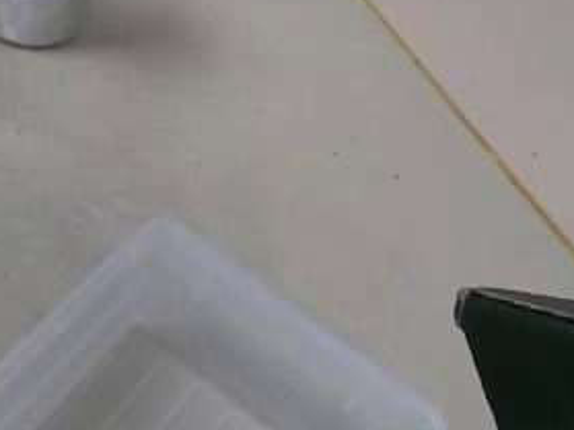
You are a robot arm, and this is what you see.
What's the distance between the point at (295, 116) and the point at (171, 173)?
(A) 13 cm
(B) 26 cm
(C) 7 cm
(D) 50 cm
C
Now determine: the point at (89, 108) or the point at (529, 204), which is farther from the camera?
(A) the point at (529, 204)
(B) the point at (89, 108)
A
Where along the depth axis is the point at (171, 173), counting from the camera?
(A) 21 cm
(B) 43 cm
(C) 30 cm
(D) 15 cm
C
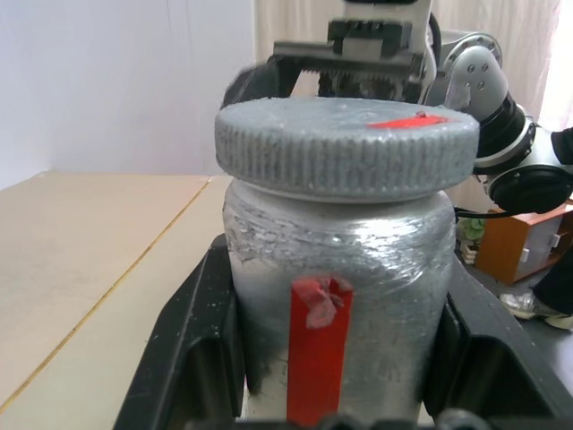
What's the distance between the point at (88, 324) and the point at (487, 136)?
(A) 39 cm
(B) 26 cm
A
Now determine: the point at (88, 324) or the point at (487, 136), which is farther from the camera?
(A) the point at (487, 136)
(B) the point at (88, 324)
B
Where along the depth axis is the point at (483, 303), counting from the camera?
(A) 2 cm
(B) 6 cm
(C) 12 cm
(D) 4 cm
B
